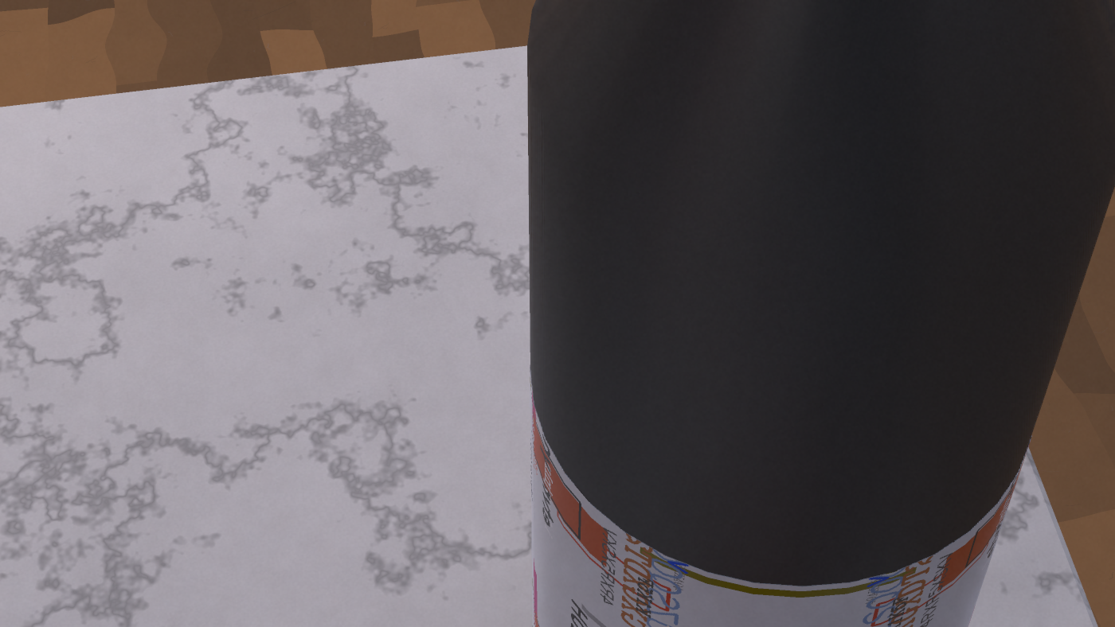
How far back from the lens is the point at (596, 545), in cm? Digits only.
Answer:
34
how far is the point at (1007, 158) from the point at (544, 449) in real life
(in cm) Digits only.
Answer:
11
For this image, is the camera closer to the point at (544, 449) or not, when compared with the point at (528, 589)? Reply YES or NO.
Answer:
YES
